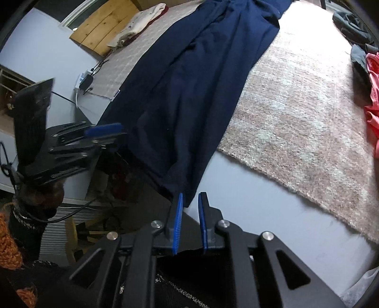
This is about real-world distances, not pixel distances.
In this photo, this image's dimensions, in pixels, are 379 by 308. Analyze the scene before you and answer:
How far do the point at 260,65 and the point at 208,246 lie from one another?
206 millimetres

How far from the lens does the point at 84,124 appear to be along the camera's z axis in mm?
135

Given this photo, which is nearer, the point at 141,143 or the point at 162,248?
the point at 162,248

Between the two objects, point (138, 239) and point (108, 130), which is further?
point (108, 130)

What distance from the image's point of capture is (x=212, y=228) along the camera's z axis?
77 mm

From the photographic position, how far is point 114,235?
0.07 m

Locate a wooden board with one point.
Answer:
[104, 26]

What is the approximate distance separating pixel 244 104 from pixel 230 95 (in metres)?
0.02

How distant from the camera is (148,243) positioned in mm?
61

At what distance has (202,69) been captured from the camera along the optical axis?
0.19 metres

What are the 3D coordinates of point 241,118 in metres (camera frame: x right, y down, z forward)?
(0.055, -0.044, 0.143)

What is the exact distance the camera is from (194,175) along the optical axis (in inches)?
5.78

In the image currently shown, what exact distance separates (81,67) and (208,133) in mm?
794

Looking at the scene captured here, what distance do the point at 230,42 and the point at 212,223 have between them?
26.1 centimetres

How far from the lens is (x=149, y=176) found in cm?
16.2

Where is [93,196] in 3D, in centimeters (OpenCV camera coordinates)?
(-73.8, 27.9, 91.8)

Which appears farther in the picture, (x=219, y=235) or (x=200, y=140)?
(x=200, y=140)

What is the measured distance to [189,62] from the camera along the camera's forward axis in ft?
0.64
